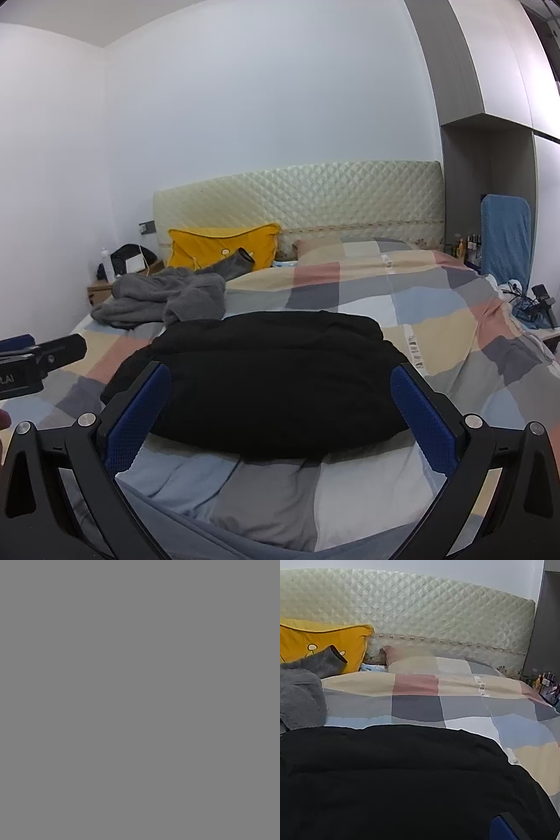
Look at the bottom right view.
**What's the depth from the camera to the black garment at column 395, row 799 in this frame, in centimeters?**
35.5 centimeters

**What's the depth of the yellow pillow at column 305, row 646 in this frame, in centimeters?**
116.3 centimeters

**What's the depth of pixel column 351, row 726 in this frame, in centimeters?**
76.9 centimeters

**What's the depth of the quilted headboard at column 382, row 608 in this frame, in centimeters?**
131.5 centimeters

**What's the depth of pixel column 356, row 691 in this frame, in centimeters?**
94.7 centimeters

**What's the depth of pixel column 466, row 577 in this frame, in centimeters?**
138.9 centimeters

